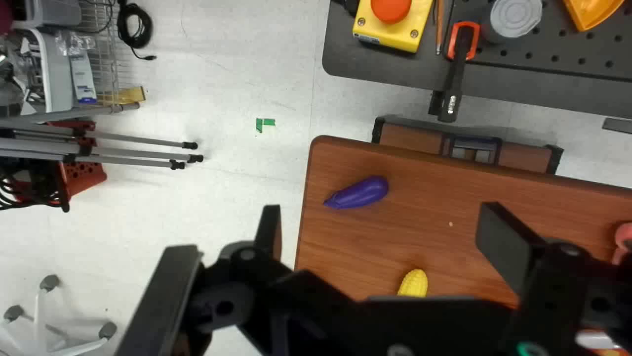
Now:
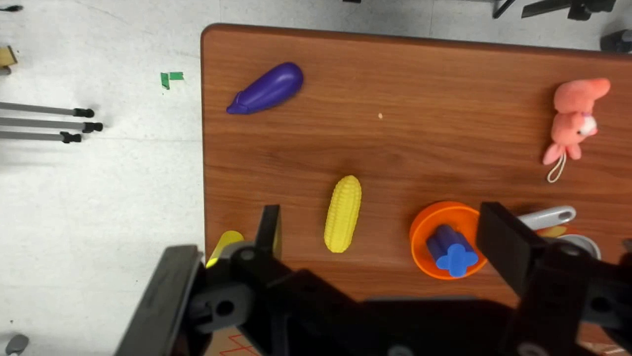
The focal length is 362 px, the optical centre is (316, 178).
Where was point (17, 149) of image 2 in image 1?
[133, 168]
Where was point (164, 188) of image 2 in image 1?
[245, 216]
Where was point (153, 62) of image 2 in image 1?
[251, 108]
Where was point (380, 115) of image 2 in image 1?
[450, 224]
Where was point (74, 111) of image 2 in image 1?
[182, 144]
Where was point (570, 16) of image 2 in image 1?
out of view
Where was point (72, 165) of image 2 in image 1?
[174, 187]
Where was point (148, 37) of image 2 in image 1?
[250, 87]
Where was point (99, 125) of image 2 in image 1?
[201, 157]
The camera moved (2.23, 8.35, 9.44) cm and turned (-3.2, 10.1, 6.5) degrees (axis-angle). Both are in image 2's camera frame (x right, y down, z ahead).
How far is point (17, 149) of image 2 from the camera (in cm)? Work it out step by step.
Same point in image 1: (133, 168)
Lens distortion: small
With the camera's turn undone = (133, 168) rotated by (3.2, -10.1, -6.5) degrees = (43, 173)
Shift in x = 43 − 17 = 26 px
Pixels from centre = 43 − 316 = -273 px
Depth = (focal length × move right − pixels from centre × move ahead) / shift = (362 × 2.23 − (-273) × 9.44) / 26 = (807.26 − (-2577.12)) / 26 = 3384.38 / 26 = 130.2 cm
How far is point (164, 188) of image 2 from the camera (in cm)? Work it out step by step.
Same point in image 1: (245, 216)
Lens distortion: small
With the camera's turn undone = (245, 216) rotated by (3.2, -10.1, -6.5) degrees = (180, 209)
Shift in y = 209 − 188 = 21 px
Pixels from centre = 209 − 178 = 31 px
Depth = (focal length × move down − pixels from centre × move ahead) / shift = (362 × 8.35 − 31 × 9.44) / 21 = (3022.7 − 292.64) / 21 = 2730.06 / 21 = 130.0 cm
